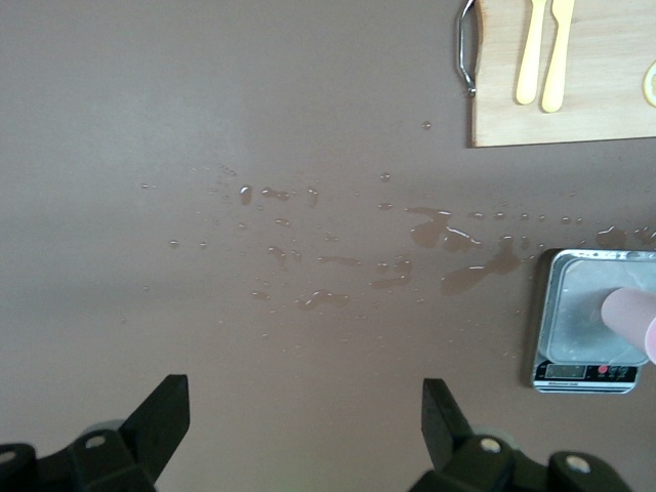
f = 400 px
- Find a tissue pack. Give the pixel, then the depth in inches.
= no tissue pack visible
- At what distance from the camera does the surface at (630, 469) appear, in inches? Digits only.
= 23.7
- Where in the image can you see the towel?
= no towel visible
- How far into the scene is the surface at (461, 270), counting from the camera, in inches? Digits only.
= 20.7
